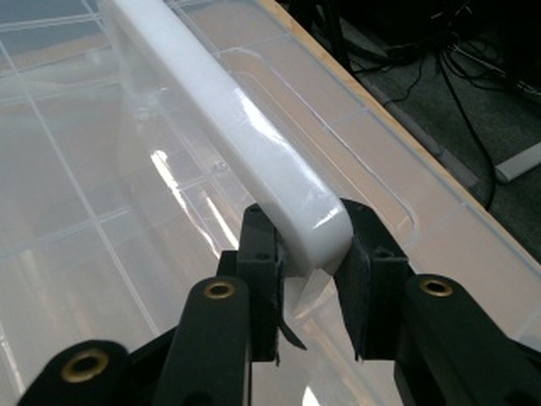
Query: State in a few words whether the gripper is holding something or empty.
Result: Holding something white
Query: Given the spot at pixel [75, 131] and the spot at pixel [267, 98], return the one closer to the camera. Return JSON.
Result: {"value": "spot at pixel [75, 131]"}
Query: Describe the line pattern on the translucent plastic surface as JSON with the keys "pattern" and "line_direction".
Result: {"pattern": "grid of thin lines", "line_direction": "crossing"}
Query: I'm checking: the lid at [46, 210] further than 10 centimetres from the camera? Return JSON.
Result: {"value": true}
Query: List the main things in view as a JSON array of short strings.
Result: ["black gripper", "white plastic handle", "translucent plastic surface", "wooden edge", "black cables", "dark floor"]
